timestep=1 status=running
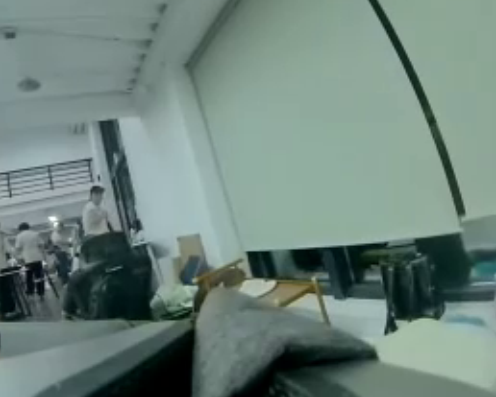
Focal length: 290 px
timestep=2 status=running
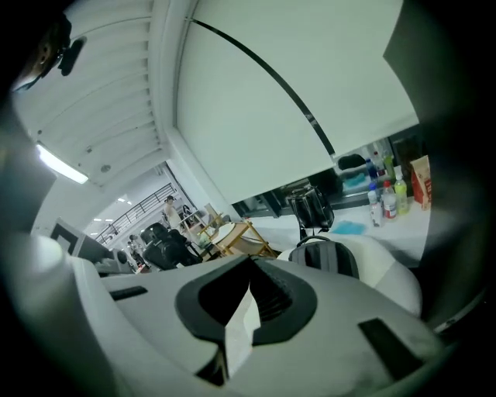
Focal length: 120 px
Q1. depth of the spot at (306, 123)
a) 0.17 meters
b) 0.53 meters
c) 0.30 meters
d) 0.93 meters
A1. b

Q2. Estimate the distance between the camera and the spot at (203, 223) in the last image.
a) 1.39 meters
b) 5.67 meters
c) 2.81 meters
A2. c

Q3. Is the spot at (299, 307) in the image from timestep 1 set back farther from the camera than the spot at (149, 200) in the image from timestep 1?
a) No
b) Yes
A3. a

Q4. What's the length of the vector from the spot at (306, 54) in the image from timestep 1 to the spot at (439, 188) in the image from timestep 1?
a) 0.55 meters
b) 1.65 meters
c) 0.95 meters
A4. c

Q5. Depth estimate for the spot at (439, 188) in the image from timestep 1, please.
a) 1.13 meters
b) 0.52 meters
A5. a

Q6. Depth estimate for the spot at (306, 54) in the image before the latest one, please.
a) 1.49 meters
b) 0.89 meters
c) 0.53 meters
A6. a

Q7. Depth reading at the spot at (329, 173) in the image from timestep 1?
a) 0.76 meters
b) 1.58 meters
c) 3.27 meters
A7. b

